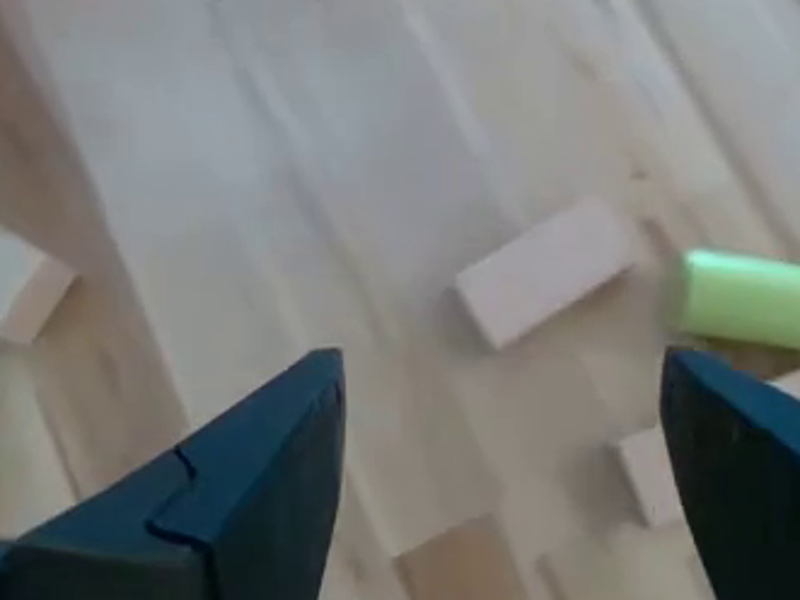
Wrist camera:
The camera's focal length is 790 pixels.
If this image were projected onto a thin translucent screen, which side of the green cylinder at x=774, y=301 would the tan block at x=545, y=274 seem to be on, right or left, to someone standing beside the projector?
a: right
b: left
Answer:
b
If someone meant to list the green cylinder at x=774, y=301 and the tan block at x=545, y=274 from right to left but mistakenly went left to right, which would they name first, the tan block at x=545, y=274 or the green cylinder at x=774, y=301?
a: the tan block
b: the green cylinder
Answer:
a
